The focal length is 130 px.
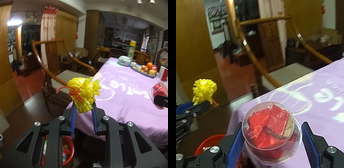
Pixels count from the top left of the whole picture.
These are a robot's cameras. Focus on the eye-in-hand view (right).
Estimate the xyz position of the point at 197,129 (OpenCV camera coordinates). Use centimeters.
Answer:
(-74.5, 51.3, 132.0)

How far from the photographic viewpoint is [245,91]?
2121mm

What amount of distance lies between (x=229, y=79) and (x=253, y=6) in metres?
2.54

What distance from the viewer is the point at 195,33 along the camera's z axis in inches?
50.51

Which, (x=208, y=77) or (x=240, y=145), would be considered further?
(x=208, y=77)

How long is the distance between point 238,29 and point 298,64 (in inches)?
25.27

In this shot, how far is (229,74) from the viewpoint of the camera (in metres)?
2.80

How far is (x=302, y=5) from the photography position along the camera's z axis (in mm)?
1840

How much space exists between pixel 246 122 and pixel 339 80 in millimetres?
424

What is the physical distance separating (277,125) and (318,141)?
3.4 centimetres

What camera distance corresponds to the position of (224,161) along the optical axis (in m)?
0.07

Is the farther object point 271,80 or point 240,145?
point 271,80

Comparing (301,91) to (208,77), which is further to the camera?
(208,77)

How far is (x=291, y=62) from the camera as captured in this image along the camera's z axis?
1961 millimetres

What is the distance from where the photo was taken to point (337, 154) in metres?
0.06

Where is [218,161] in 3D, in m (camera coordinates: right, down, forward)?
(-0.027, 0.047, 0.066)

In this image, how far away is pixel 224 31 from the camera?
12.555 feet
